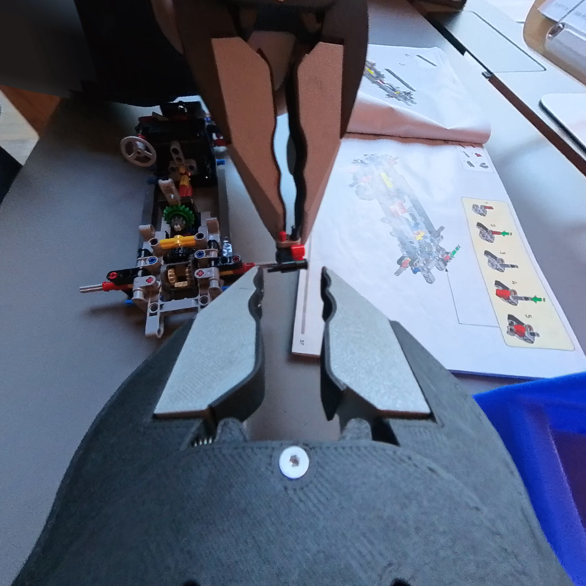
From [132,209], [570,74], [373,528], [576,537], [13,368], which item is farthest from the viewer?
[570,74]

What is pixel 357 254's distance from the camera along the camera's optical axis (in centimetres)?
20.3

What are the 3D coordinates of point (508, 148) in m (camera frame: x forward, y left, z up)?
(0.279, -0.245, 0.165)

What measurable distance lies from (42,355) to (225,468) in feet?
0.618

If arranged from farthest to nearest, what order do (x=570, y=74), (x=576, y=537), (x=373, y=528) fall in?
(x=570, y=74), (x=576, y=537), (x=373, y=528)

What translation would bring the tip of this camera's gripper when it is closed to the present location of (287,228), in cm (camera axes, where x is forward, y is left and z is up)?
(6.4, 0.4, 4.3)

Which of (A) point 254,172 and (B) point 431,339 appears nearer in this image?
(A) point 254,172

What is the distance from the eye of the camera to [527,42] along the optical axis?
28.6 cm

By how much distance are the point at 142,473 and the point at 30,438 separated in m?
0.154

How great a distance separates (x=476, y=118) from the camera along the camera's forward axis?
27.7 centimetres

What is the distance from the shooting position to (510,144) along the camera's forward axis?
284mm

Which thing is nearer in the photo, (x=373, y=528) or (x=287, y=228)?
(x=373, y=528)

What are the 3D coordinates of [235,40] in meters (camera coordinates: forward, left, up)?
(0.111, 0.026, 0.114)

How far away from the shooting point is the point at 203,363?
3.00 inches

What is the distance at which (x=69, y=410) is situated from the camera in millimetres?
147

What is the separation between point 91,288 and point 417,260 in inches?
9.59

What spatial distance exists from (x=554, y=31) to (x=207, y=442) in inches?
18.38

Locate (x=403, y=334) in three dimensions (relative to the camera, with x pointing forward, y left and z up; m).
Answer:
(0.088, -0.039, -0.015)

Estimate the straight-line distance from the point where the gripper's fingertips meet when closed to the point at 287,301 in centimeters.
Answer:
3.8

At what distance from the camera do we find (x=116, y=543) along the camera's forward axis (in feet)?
0.130

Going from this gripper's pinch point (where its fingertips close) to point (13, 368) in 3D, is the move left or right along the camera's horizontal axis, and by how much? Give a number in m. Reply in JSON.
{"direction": "left", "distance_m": 0.178}

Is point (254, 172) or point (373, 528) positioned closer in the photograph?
point (373, 528)

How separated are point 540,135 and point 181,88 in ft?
1.345

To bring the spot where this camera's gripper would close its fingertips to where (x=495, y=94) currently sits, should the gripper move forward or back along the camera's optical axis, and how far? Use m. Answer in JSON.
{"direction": "forward", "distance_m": 0.188}

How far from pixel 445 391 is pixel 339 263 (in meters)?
0.140

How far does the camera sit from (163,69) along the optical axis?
0.736ft

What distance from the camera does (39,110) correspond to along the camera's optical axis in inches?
31.59
